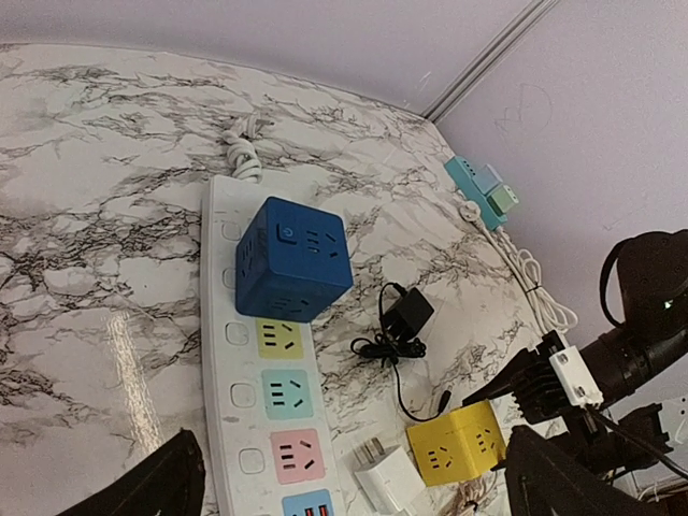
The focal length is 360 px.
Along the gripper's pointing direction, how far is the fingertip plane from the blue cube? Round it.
5 inches.

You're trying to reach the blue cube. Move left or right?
Left.

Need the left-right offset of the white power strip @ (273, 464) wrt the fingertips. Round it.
Left: 2 inches.

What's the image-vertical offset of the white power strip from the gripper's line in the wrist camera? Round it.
Down: 4 inches.

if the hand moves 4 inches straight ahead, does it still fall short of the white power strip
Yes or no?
No.

